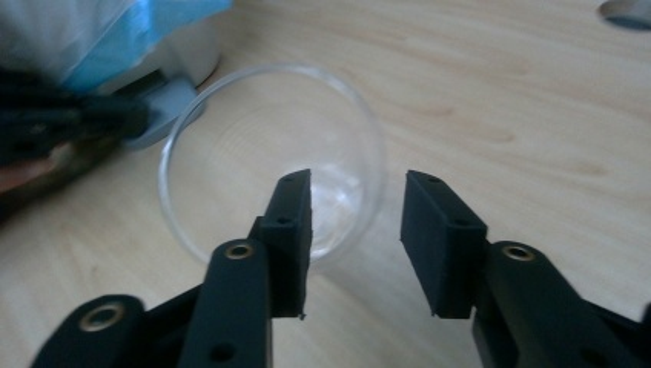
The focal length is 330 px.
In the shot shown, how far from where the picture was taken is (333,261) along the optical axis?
0.601ft

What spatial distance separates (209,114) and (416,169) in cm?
16.9

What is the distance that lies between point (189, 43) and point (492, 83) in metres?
0.233

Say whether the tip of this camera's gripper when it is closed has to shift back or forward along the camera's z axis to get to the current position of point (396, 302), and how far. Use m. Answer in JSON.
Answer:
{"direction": "forward", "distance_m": 0.053}

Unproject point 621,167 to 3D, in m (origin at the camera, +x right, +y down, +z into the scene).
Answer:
(0.167, -0.009, 0.187)

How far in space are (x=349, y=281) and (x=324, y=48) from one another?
0.691 ft

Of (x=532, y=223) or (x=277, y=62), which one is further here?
(x=277, y=62)

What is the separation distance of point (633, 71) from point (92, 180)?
1.282 ft

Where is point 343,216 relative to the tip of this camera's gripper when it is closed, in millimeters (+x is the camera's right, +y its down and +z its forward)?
(2, 13, 85)

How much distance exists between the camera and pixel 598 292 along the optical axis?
6.08 inches

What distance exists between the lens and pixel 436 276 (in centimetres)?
8.0

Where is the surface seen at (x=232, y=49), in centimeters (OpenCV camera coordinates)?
(-8.8, -12.8, 31.9)

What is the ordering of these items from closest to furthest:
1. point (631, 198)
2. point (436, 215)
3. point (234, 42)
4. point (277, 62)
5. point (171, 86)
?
1. point (436, 215)
2. point (631, 198)
3. point (171, 86)
4. point (277, 62)
5. point (234, 42)

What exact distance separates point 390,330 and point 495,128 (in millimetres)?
145

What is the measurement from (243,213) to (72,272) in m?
0.111

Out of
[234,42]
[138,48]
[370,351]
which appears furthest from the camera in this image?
[234,42]

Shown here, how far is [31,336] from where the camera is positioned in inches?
7.29

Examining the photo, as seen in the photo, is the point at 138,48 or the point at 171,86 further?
the point at 171,86

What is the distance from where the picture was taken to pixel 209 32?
0.279 meters

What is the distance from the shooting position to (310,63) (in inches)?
11.25

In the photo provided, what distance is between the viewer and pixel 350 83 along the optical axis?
10.36 inches

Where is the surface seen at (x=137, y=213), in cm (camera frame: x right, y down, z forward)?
(-12.6, 2.0, 22.3)

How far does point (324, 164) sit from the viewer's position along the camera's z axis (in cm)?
22.2

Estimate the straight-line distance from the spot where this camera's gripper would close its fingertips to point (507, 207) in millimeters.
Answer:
118

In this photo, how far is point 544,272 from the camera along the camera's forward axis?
2.51 inches

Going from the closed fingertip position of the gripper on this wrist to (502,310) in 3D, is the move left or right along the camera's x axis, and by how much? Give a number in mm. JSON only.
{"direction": "right", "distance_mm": 24}

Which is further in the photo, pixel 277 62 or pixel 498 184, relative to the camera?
pixel 277 62
